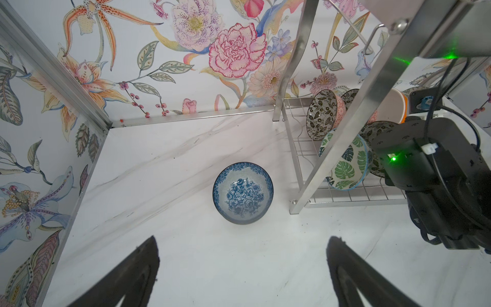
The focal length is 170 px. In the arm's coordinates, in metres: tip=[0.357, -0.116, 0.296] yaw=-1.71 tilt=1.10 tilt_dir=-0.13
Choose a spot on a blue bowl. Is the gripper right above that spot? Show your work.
Blue bowl: at (242, 192)
Where the gripper would land: (244, 272)
Error right in the picture ≈ -0.004 m
Error up in the picture ≈ 0.135 m
Picture right, in the arm's axes = (cos(yaw), sin(yaw)) = (cos(-1.71), sin(-1.71)) = (-0.139, -0.990)
Picture up, in the arm's axes = (-sin(yaw), cos(yaw)) = (0.990, -0.139)
Move = error right × picture right + error up × picture up = -0.004 × (-0.139, -0.990) + 0.135 × (0.990, -0.139) = (0.134, -0.015) m
New position = tip + move = (0.357, -0.116) + (0.134, -0.015) = (0.491, -0.131) m
Length of the move = √(0.134² + (-0.015)²) = 0.135 m
Lined up (within 0.02 m)? 0.135 ≥ 0.02, so no
